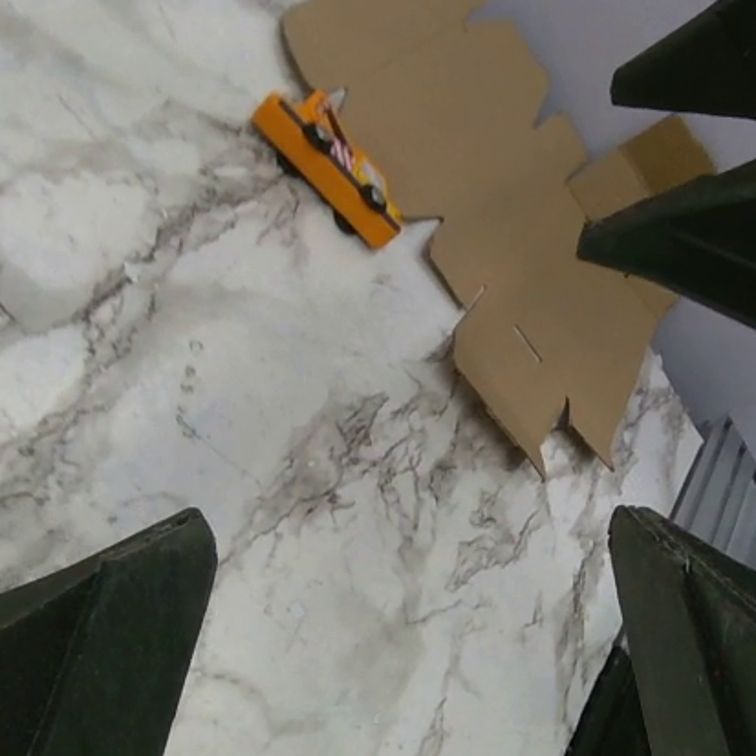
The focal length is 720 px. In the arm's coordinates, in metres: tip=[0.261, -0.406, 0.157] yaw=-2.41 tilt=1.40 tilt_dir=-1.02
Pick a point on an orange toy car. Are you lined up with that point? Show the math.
Orange toy car: at (306, 136)
Where the gripper would land if lowered vertically: (125, 623)
Gap right in the image ≈ 0.032 m
Gap up in the image ≈ 0.229 m
Image right, in the arm's axes = (cos(yaw), sin(yaw)) = (cos(-2.41), sin(-2.41)) = (-0.744, -0.668)
Image up, in the arm's axes = (-sin(yaw), cos(yaw)) = (0.668, -0.744)
Move = gap right * image right + gap up * image up = 0.032 * (-0.744, -0.668) + 0.229 * (0.668, -0.744) = (0.129, -0.192) m
New position = tip + move = (0.261, -0.406) + (0.129, -0.192) = (0.390, -0.598) m
Distance to move = sqrt(0.129^2 + (-0.192)^2) = 0.231 m
Lined up (within 0.02 m)? 0.231 >= 0.02, so no
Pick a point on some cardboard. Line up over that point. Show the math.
Cardboard: at (445, 90)
Where the gripper would land if lowered vertically: (125, 623)
Gap right in the image ≈ 0.141 m
Gap up in the image ≈ 0.367 m
Image right, in the arm's axes = (cos(yaw), sin(yaw)) = (cos(-2.41), sin(-2.41)) = (-0.744, -0.668)
Image up, in the arm's axes = (-sin(yaw), cos(yaw)) = (0.668, -0.744)
Move = gap right * image right + gap up * image up = 0.141 * (-0.744, -0.668) + 0.367 * (0.668, -0.744) = (0.140, -0.367) m
New position = tip + move = (0.261, -0.406) + (0.140, -0.367) = (0.401, -0.773) m
Distance to move = sqrt(0.140^2 + (-0.367)^2) = 0.393 m
Lined up before the move (within 0.02 m)? 0.393 >= 0.02, so no
